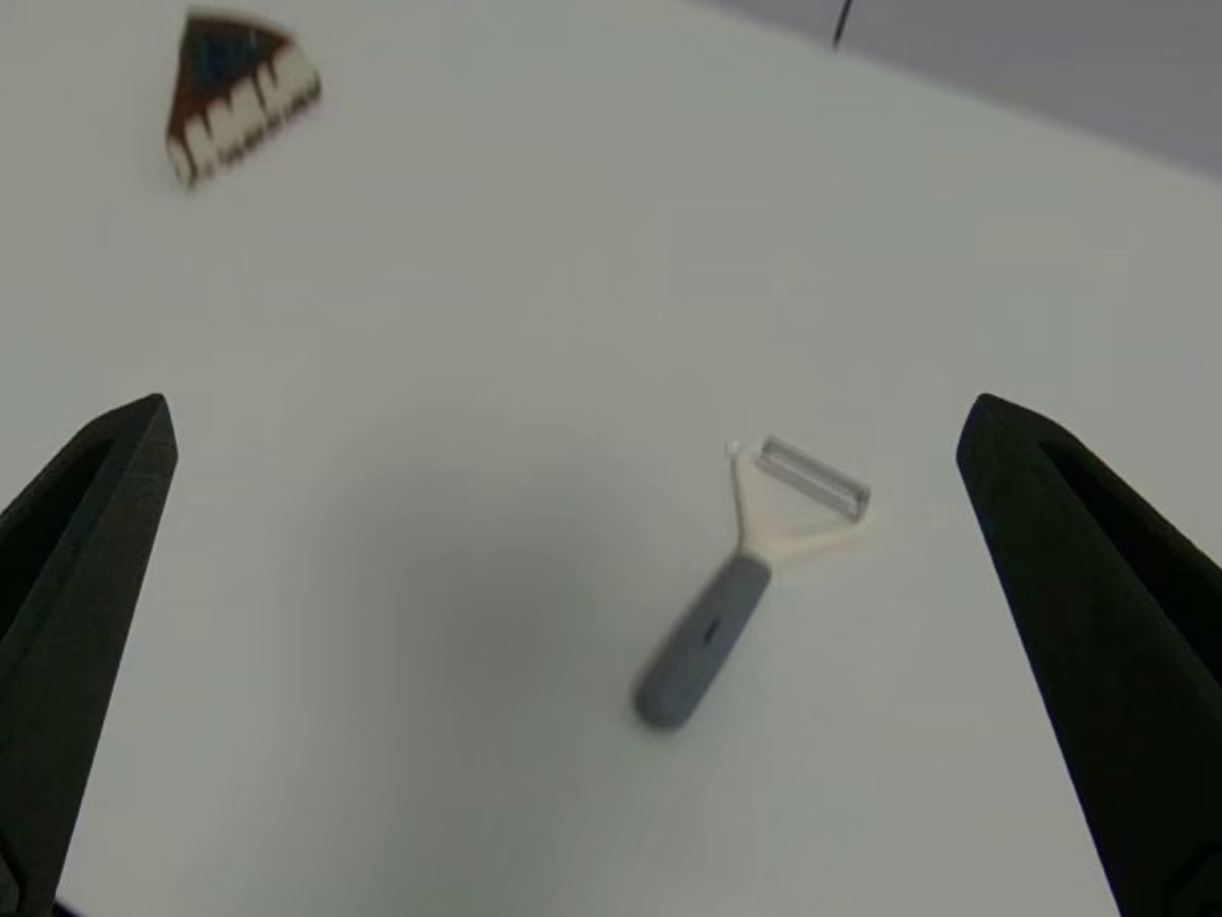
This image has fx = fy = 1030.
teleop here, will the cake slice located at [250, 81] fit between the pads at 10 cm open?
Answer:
yes
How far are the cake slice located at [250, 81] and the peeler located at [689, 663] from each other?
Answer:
38.7 cm
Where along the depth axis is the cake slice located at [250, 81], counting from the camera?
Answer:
56.3 cm
